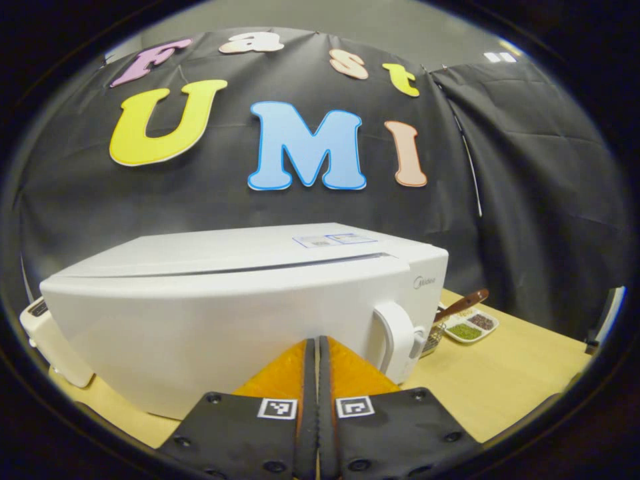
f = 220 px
Tell me the distance from the viewpoint to the spot at [159, 311]. I need it in cm.
Answer: 10.5 centimetres
Can you estimate how far the spot at [380, 343] is from the spot at [415, 174]? I need it in cm.
Answer: 74.3 centimetres
Report the depth value at the spot at [492, 280]. I need it in cm.
Answer: 77.3 centimetres
Compare the spot at [415, 174] with the spot at [380, 343]: which one is closer to the camera?
Answer: the spot at [380, 343]
Which is the far one, the spot at [251, 266] or the spot at [380, 196]?
Answer: the spot at [380, 196]
How far does the spot at [333, 275] lie from the point of view of this shot? I need it in cm.
Answer: 14.6 centimetres
